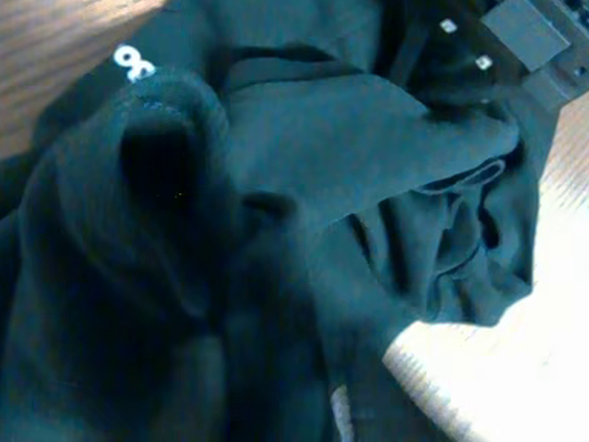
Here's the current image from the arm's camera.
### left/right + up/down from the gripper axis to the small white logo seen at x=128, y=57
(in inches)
Move the gripper 2.4 in left and 1.0 in up.

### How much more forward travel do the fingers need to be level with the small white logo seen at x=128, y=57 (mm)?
Estimated 121 mm.

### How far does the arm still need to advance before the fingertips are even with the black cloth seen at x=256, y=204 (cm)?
That'd be 7.7 cm.

